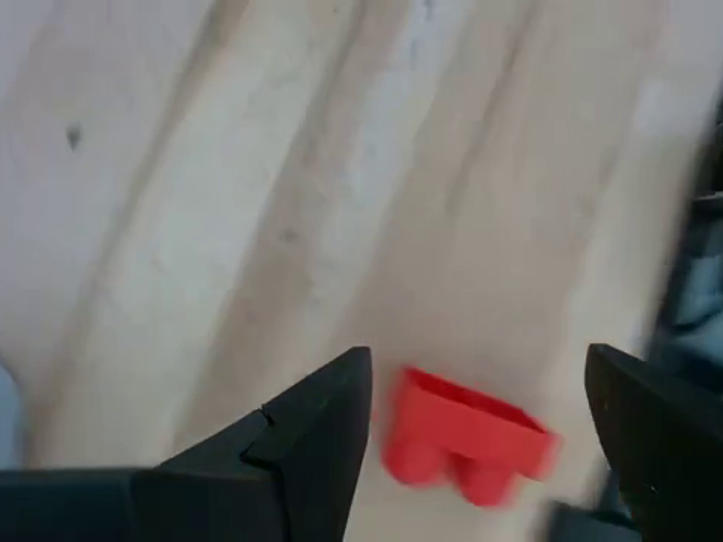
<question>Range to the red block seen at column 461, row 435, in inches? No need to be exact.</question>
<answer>7</answer>
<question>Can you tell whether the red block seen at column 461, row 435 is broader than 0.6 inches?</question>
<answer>Yes.</answer>
